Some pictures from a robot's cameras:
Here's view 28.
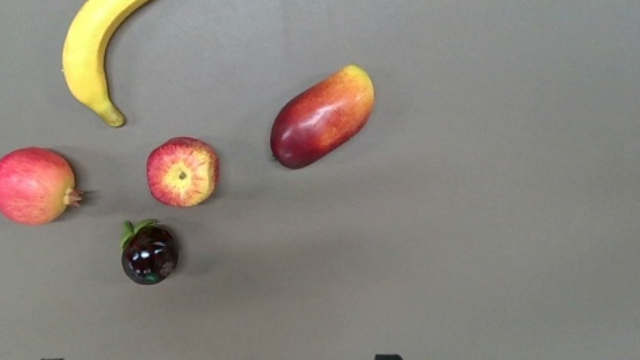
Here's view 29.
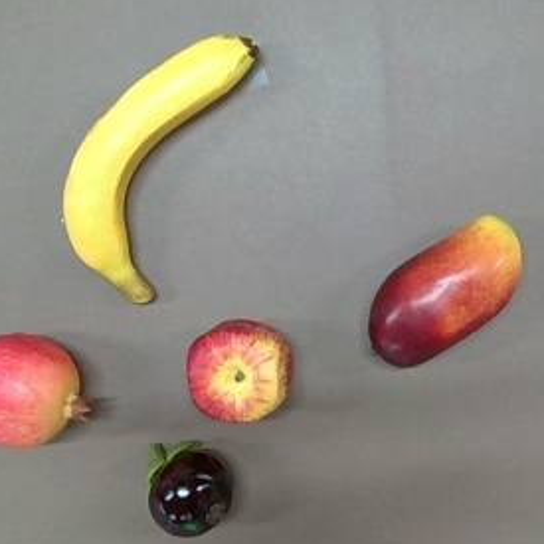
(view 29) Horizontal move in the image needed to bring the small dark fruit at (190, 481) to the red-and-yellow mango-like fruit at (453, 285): right.
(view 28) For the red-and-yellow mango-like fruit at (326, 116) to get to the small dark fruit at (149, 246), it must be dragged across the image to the left.
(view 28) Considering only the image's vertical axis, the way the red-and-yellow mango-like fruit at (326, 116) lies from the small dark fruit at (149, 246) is up.
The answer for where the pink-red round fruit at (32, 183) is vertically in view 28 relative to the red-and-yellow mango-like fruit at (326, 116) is down.
